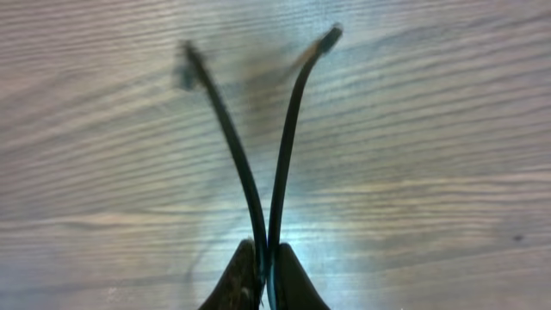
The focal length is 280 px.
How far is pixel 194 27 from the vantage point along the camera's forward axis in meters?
0.200

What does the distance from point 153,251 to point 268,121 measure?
0.162m

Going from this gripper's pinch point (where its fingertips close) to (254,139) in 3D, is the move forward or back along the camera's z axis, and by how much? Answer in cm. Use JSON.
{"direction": "forward", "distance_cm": 13.0}

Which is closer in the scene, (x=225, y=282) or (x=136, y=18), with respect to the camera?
(x=225, y=282)

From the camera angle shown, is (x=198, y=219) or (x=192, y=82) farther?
(x=198, y=219)

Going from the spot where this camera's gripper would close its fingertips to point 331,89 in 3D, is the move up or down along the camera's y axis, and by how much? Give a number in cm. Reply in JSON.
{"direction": "up", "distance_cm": 8.4}

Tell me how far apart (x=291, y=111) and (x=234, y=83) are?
0.048 m

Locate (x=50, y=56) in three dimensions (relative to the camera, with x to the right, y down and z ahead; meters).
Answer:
(-0.166, -0.073, 0.207)

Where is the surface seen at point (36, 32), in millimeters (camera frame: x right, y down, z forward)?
(-172, -88, 202)

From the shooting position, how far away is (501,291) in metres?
0.271

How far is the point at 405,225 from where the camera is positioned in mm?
249

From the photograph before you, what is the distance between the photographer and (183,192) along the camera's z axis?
0.240 m

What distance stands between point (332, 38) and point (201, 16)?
95 mm

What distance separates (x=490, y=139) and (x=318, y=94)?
0.146 meters

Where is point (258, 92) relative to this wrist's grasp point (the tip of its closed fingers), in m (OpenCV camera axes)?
(-0.011, -0.082, 0.119)

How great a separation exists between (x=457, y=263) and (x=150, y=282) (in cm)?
29.4

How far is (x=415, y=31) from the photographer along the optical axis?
200 mm

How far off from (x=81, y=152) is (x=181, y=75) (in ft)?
0.357

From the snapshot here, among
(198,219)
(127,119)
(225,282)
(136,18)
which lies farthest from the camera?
(198,219)

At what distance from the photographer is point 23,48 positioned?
205 mm

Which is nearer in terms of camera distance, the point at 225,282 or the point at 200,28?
the point at 225,282

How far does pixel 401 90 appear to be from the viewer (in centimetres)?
21.2

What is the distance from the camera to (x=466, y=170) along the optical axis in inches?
9.14

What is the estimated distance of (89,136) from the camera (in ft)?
0.739

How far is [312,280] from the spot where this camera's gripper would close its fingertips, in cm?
19.7

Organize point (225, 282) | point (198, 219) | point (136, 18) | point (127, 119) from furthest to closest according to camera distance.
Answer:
point (198, 219) > point (127, 119) > point (136, 18) > point (225, 282)

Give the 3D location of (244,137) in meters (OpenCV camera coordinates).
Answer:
(-0.022, -0.013, 0.224)
